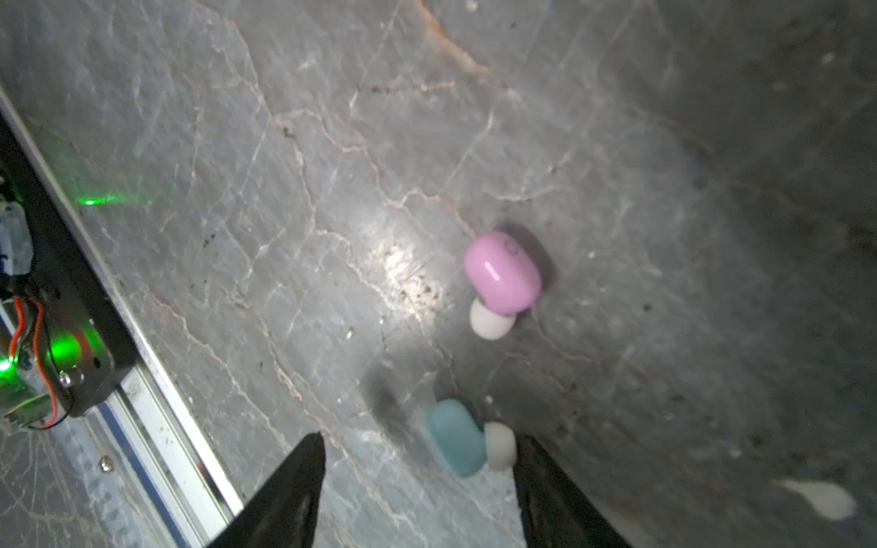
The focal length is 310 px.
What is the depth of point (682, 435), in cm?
8.0
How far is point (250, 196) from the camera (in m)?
0.115
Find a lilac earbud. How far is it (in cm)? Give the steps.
Position in the image: (500, 267)
Opposite edges: (475, 287), (541, 280)
Span in the image = √((541 − 475)² + (287 − 280)²) = 66 px
True span ≈ 1.7 cm
Distance = focal length × true span / span in the image = 310 × 1.7 / 66 = 8.0 cm
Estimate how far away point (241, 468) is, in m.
0.144
